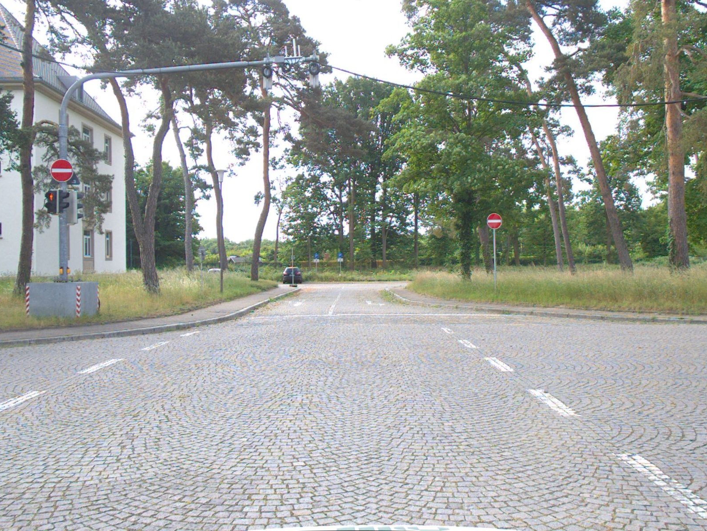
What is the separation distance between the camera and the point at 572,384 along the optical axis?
359 inches

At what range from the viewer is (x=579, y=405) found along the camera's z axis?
779cm

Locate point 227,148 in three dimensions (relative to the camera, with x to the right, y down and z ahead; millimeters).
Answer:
(-9246, -8166, 52365)

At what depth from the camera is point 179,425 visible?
271 inches

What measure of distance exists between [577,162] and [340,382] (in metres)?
57.9

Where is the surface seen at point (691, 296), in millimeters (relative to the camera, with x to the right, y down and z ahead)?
(10272, 884, 21679)

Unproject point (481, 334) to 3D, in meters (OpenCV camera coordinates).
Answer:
(2.84, 1.46, 15.84)

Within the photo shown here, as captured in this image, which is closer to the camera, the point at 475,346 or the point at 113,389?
the point at 113,389

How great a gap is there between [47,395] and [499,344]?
8.30 m

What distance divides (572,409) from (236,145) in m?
47.6

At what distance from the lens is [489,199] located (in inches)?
1420

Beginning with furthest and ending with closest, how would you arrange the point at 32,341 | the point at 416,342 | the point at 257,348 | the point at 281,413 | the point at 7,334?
the point at 7,334, the point at 32,341, the point at 416,342, the point at 257,348, the point at 281,413

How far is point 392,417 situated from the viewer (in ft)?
23.8

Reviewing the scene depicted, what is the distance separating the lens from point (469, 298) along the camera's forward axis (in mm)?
28938

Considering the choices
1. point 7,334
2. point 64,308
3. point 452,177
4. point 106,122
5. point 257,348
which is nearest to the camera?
point 257,348

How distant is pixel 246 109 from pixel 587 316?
14.6 m

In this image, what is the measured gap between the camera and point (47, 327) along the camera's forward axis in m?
17.8

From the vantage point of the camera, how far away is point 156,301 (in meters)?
24.6

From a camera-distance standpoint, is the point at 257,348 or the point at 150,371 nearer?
the point at 150,371

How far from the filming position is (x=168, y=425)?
22.6ft

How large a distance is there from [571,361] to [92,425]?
23.8 ft

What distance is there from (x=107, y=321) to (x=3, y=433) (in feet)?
43.3

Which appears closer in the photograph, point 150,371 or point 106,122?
point 150,371
